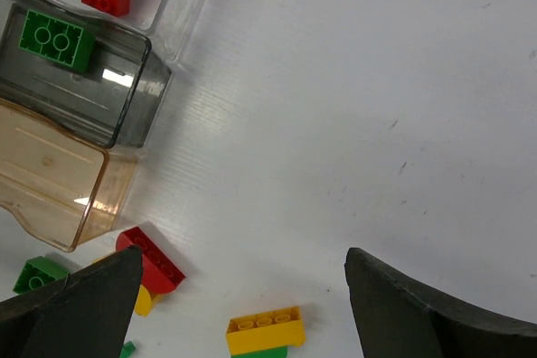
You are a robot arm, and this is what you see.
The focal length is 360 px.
### If I put my fingers on the right side of the red lego at x=162, y=276, from the camera's view, are they between the red lego at x=162, y=276 and the green brick at x=63, y=42?
no

### Cutting a strip off one side of this photo to lose the green brick at x=63, y=42 but keep the red lego at x=162, y=276, which side should I cut, left or right?
left

